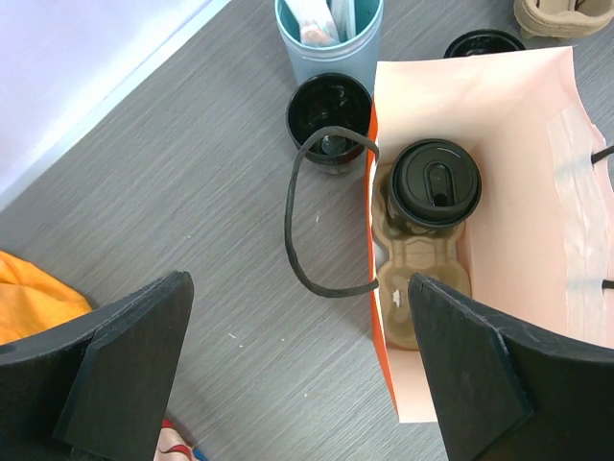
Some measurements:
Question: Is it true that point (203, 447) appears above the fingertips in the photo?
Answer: No.

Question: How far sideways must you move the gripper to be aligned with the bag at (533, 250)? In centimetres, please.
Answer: 17.5 centimetres right, approximately.

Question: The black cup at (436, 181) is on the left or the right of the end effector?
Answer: Looks like right.

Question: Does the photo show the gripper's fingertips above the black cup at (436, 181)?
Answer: No.

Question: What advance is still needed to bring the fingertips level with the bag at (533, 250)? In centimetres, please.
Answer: Still 8.7 centimetres.

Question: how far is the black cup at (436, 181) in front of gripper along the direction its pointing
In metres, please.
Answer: Still 0.178 metres.

